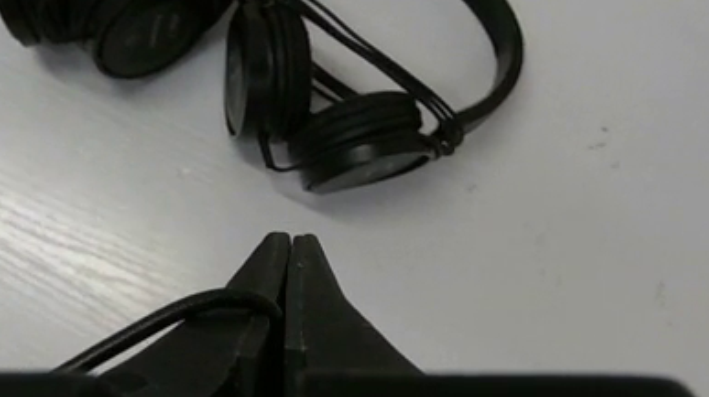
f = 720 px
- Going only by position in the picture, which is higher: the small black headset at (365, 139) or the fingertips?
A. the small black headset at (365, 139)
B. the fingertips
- A
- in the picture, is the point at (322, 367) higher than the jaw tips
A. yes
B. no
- B
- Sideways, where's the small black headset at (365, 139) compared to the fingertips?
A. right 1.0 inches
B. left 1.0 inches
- A
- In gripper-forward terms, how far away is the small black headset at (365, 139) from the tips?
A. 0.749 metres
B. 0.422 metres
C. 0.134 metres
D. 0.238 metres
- C
